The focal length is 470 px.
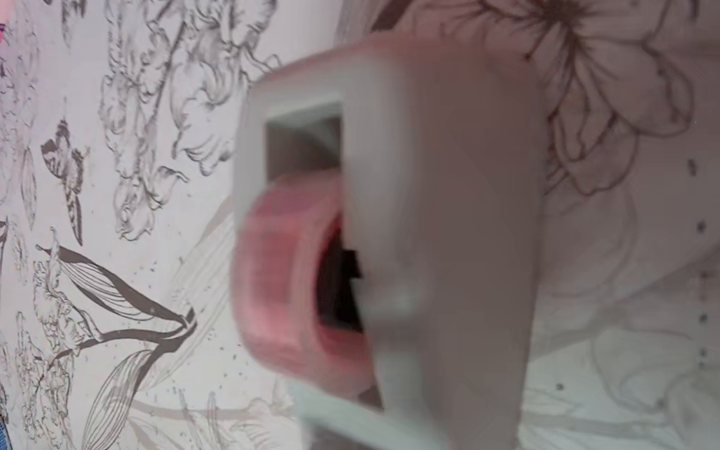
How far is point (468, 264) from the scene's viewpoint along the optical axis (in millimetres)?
104

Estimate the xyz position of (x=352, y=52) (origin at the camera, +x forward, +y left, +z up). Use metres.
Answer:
(0.097, 0.003, 0.030)

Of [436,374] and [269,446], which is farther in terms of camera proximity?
[269,446]

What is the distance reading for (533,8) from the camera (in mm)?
127

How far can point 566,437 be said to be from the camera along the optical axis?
0.407 feet

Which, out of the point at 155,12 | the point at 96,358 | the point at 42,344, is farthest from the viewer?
the point at 42,344

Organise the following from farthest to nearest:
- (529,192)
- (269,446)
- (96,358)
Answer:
(96,358) > (269,446) > (529,192)

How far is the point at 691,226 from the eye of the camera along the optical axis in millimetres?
112

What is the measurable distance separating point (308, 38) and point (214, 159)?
6.3 cm

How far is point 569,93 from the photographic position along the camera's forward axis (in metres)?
0.123

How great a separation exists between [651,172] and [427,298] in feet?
0.169

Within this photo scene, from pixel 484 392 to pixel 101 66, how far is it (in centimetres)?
25.9

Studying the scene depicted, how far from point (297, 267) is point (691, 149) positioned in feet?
0.252

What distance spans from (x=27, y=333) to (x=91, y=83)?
27.7cm

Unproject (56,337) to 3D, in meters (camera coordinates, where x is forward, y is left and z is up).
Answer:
(0.346, 0.257, -0.087)

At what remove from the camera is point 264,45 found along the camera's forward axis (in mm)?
179

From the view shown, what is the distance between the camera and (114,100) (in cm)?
25.2

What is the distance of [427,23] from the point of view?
5.59 inches

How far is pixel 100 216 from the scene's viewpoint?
0.274 m

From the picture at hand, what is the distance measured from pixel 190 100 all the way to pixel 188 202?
42 mm

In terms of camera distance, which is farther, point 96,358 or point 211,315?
point 96,358

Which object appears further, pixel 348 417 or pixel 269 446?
pixel 269 446

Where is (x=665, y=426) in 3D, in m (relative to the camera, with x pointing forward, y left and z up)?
(0.114, -0.061, -0.040)
